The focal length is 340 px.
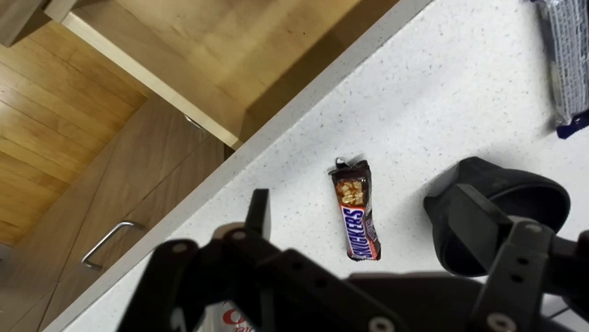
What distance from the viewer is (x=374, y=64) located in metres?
0.25

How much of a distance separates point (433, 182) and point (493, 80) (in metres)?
0.11

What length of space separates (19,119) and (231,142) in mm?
1092

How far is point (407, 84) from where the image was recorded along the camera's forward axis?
10.27 inches

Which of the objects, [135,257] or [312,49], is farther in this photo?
[312,49]

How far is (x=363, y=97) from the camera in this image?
10.25 inches

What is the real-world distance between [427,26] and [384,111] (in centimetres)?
6.7

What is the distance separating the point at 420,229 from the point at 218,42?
0.30m

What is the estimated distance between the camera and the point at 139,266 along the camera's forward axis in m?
0.32

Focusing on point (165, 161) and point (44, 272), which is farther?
point (44, 272)

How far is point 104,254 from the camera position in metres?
0.48

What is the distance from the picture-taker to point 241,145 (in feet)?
1.12

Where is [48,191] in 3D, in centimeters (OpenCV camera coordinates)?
(-90.2, 9.2, 122.7)

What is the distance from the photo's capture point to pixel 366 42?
0.26 m

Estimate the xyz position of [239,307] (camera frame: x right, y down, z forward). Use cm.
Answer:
(-1.9, 4.8, 11.4)

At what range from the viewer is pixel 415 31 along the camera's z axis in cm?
23.8

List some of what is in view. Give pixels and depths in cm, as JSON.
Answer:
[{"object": "black footed bowl", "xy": [482, 178], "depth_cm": 28.6}]

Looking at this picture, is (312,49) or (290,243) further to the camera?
(312,49)
